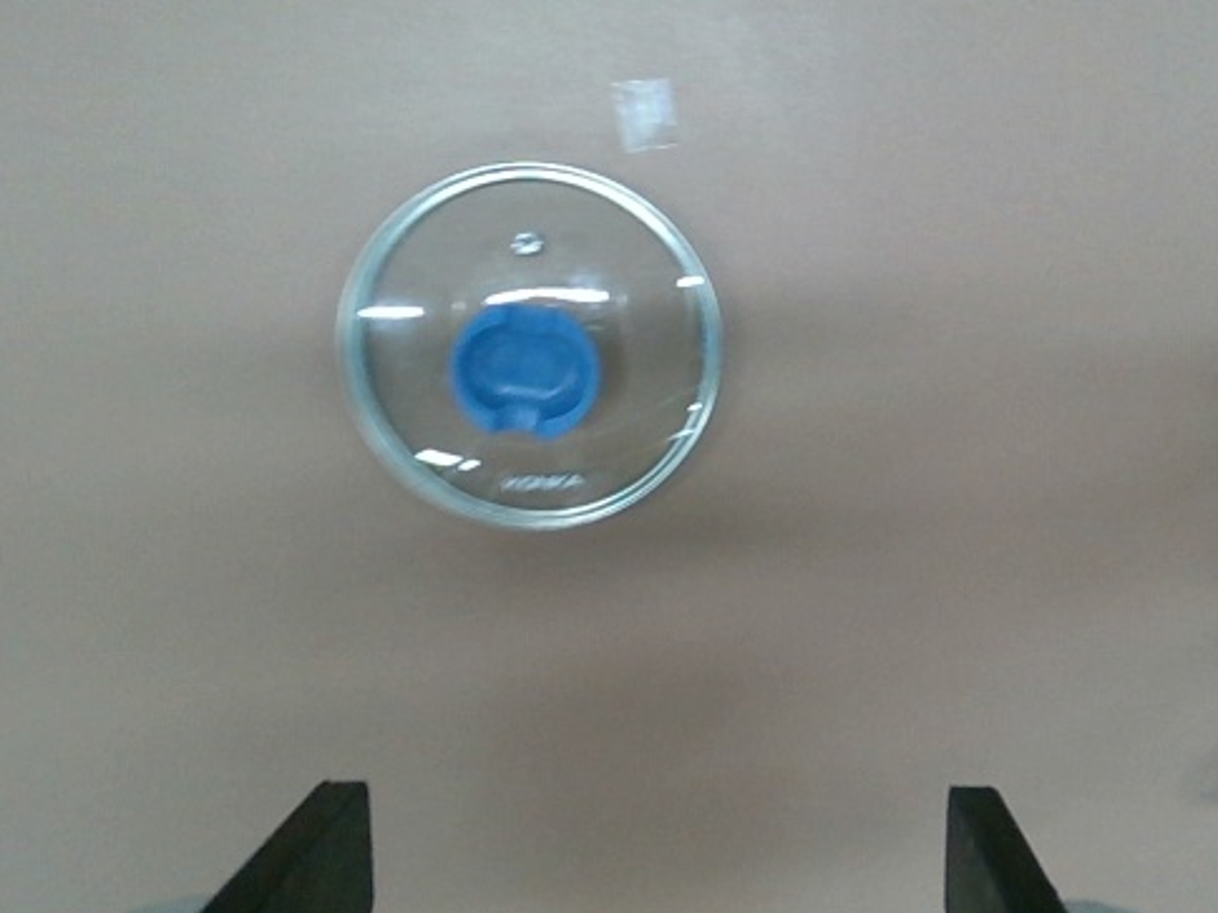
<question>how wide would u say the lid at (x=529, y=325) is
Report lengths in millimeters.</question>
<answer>approximately 174 mm</answer>
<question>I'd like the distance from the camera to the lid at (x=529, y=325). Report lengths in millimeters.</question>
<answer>approximately 425 mm</answer>
